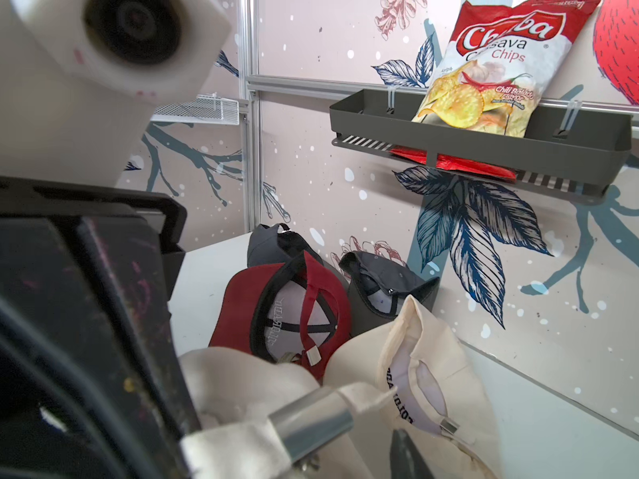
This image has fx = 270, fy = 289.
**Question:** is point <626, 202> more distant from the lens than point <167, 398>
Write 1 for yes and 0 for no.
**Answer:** 1

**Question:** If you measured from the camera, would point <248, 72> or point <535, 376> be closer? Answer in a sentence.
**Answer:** Between point <535, 376> and point <248, 72>, the nearer to the camera turns out to be point <535, 376>.

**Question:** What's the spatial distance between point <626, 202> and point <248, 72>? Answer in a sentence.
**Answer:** Measured in 3D, the distance from point <626, 202> to point <248, 72> is 85.8 cm.

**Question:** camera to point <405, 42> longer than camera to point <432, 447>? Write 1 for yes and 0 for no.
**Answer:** 1

